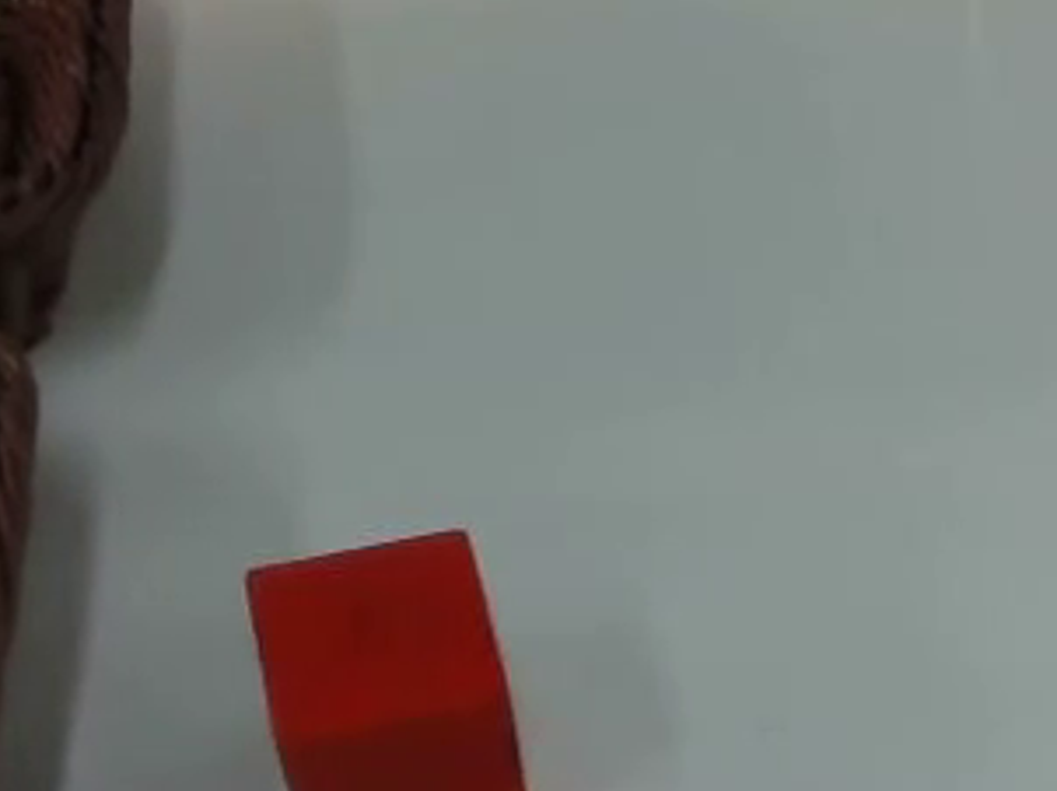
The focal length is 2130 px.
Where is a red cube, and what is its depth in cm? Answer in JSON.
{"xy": [383, 698], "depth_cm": 43.4}
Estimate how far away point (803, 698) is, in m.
0.493
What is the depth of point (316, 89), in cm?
64.9
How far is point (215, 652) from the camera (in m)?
0.506
